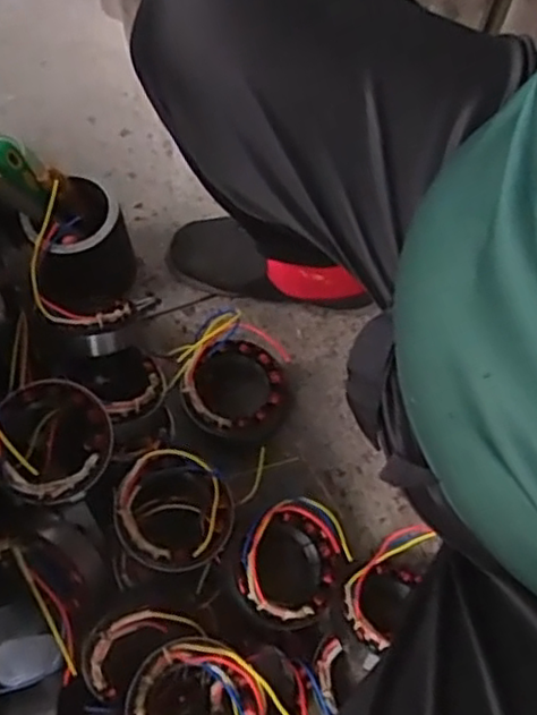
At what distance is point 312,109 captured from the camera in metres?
0.464

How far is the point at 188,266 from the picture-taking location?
3.072ft

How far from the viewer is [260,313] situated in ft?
3.106

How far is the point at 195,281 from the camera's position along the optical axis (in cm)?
94.8

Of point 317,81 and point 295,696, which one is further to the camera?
point 295,696

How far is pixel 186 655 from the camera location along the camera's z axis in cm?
66.5

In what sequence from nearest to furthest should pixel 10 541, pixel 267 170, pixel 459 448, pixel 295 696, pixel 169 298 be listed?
pixel 459 448, pixel 267 170, pixel 10 541, pixel 295 696, pixel 169 298

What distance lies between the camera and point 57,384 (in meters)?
0.711

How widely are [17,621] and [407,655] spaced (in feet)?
1.435

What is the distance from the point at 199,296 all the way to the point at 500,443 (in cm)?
63.6

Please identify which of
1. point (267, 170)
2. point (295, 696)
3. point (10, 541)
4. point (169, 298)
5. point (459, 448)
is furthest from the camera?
point (169, 298)

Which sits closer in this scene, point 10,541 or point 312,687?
point 10,541

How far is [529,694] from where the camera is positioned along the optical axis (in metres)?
0.391

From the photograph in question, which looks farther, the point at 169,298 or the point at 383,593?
the point at 169,298

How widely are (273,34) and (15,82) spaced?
79.2 centimetres

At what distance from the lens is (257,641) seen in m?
0.761

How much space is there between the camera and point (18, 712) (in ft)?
2.279

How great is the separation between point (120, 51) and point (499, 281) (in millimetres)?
954

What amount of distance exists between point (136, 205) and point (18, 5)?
0.451 m

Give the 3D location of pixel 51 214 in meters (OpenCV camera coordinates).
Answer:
(-0.247, -0.163, 0.819)

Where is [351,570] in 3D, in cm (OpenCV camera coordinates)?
(8.4, 21.7, 76.7)

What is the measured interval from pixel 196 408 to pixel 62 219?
267 millimetres

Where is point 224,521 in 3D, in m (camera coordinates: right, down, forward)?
(-0.044, 0.163, 0.740)
